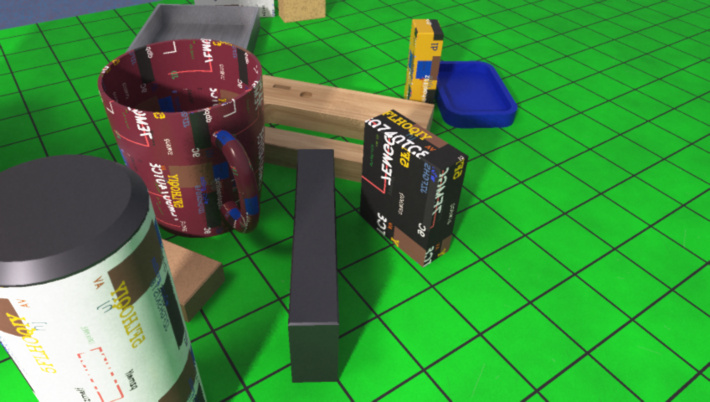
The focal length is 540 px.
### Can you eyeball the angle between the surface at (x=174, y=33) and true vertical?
90°

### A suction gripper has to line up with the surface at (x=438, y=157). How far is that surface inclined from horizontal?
0°

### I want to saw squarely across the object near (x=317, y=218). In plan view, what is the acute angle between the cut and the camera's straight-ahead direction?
87°

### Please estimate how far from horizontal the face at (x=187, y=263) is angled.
0°

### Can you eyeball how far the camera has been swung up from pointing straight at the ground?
49°

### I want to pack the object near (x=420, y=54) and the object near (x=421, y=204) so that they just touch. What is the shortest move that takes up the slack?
12cm

